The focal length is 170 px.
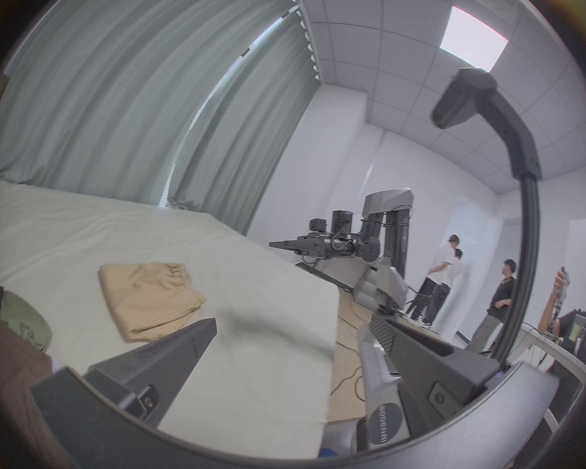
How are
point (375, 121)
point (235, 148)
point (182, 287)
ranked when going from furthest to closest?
point (375, 121) → point (235, 148) → point (182, 287)

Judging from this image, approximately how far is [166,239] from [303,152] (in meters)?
2.13

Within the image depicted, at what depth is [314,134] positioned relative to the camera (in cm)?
221.1

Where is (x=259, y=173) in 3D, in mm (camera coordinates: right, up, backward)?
(-438, 806, -2105)

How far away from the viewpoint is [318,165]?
2.20 meters

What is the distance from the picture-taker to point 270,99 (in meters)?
1.51

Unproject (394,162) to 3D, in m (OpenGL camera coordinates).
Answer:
(1.840, 1.308, -2.564)

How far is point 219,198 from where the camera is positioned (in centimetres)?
171.7

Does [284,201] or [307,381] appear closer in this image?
[307,381]

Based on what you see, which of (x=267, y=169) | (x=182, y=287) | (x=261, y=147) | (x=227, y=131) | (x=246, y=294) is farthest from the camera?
(x=267, y=169)

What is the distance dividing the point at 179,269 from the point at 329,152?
2308 mm

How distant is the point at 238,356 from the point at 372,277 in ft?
7.80

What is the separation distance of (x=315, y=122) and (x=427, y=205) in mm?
2336

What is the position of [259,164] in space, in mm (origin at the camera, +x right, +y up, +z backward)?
(-408, 862, -1941)

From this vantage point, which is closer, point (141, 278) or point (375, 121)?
point (141, 278)

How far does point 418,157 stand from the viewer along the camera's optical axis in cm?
244.2

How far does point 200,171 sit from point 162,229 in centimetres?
77.2

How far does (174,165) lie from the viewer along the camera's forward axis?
3.480ft

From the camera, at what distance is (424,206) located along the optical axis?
240.4 centimetres

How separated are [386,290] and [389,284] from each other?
0.071ft

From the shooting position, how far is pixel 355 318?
1.82 meters

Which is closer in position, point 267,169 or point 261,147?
point 261,147

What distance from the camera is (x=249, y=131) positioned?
1549 millimetres
